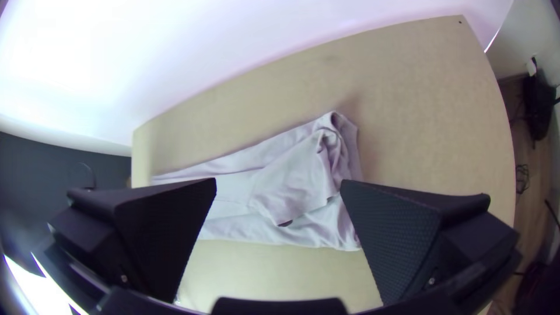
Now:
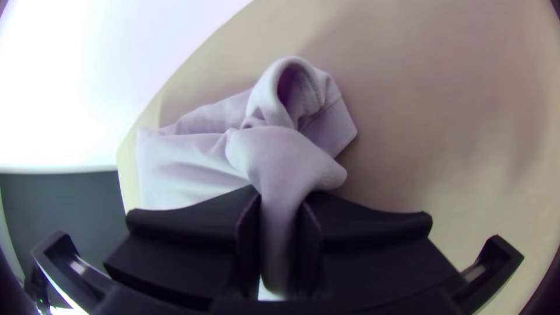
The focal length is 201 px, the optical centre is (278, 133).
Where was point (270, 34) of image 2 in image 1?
[303, 71]
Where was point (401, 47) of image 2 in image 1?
[346, 82]
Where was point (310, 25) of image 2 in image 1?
[319, 71]
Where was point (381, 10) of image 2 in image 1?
[343, 70]
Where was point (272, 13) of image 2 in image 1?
[305, 62]
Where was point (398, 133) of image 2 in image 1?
[342, 105]
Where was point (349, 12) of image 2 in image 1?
[332, 69]
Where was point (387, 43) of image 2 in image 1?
[342, 80]
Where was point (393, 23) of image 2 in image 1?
[345, 74]
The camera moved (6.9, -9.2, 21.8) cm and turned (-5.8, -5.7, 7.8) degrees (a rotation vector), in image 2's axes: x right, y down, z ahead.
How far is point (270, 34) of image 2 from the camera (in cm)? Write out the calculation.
Match in image 1: (303, 71)
Lens distortion: too large to triangulate
Estimated depth ≈ 12.7 cm
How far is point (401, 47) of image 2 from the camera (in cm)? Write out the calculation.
Match in image 1: (346, 82)
Lens distortion: too large to triangulate
Estimated depth ≈ 7.9 cm
